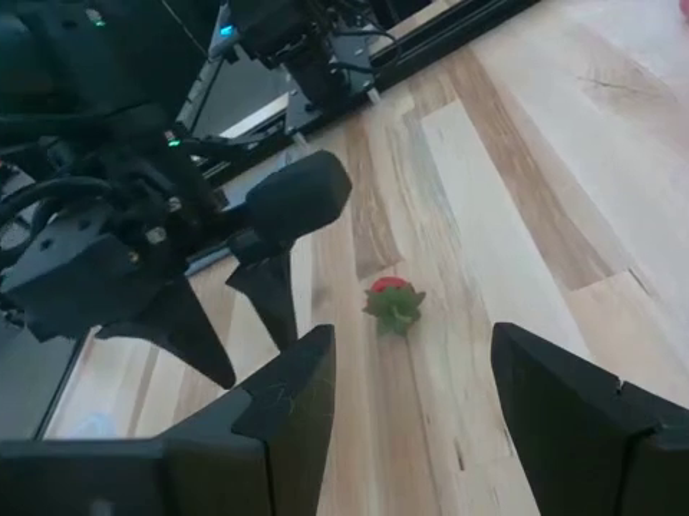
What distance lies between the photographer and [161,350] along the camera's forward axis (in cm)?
45.5

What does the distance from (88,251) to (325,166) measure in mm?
99

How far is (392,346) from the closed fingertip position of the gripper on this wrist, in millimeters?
204

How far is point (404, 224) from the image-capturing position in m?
0.382

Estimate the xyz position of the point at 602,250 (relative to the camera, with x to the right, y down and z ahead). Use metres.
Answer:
(0.153, -0.005, 0.268)

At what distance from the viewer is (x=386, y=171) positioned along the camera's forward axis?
1.468ft

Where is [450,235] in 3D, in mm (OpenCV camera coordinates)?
(79, -17, 345)

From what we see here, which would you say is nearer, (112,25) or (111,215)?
(111,215)

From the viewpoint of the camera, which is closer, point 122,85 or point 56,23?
point 56,23

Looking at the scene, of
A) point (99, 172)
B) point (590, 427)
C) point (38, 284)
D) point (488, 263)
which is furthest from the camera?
point (488, 263)

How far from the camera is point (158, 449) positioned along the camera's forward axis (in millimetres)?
36

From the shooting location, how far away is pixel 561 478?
73mm

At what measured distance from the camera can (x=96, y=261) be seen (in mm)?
179

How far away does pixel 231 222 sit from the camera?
234 millimetres

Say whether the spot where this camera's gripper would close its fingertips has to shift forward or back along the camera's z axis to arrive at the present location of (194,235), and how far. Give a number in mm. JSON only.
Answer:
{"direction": "forward", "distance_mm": 122}

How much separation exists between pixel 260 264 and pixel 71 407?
0.366 m

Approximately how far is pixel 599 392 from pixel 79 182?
20.6 centimetres

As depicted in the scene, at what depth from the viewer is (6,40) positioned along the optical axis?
0.170m

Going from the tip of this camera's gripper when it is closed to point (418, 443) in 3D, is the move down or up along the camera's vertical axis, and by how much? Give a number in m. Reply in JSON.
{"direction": "down", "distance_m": 0.084}

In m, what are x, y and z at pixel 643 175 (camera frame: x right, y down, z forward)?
(0.191, -0.053, 0.286)

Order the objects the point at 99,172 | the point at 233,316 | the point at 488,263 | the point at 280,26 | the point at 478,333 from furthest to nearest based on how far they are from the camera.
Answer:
the point at 280,26
the point at 233,316
the point at 488,263
the point at 478,333
the point at 99,172

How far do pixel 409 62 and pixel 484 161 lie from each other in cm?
22.7

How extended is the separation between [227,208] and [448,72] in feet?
1.202

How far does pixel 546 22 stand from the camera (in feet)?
1.530

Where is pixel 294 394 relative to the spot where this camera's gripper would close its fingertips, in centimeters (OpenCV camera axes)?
(-2.4, 0.1, -3.8)

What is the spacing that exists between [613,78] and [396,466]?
33.5 cm

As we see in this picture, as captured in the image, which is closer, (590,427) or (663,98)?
(590,427)
